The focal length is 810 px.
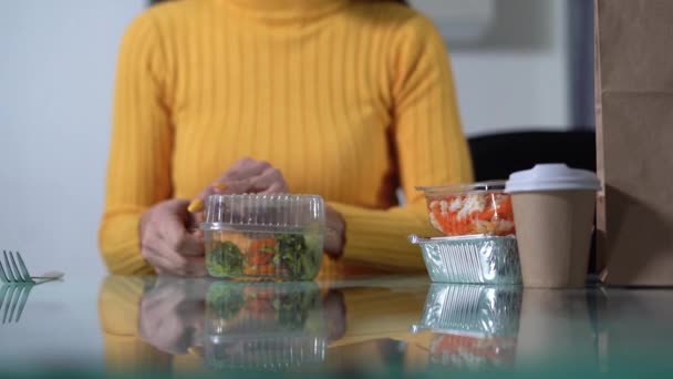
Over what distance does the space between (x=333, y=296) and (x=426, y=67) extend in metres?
0.80

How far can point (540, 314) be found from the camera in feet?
1.49

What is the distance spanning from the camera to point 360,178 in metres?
1.32

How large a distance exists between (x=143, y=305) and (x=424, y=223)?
30 cm

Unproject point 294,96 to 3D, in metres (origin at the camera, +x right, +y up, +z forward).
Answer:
(-0.07, 0.16, 1.38)

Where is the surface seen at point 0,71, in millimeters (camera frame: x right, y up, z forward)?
(-999, 350, 2396)

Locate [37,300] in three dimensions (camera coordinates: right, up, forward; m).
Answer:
(-0.23, -0.09, 0.63)

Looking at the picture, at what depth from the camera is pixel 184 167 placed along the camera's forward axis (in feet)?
4.24

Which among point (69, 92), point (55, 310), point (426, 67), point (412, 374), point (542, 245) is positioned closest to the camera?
point (412, 374)

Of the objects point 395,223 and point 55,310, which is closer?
point 55,310

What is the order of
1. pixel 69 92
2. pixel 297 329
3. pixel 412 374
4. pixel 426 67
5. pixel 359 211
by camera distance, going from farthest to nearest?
pixel 69 92 → pixel 426 67 → pixel 359 211 → pixel 297 329 → pixel 412 374

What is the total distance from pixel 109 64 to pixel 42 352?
2225 millimetres

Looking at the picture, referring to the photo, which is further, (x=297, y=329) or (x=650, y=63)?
(x=650, y=63)

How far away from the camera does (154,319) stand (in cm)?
46

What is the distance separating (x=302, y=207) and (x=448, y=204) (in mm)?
174

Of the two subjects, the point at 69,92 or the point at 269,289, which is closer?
the point at 269,289

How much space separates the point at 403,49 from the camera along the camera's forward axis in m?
1.36

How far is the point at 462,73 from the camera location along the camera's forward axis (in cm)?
250

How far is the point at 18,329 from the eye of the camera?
420mm

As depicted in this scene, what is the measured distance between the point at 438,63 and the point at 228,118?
1.20 feet

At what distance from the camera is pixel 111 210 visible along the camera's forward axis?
127 centimetres

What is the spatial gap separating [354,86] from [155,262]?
0.52m

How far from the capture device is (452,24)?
7.97ft
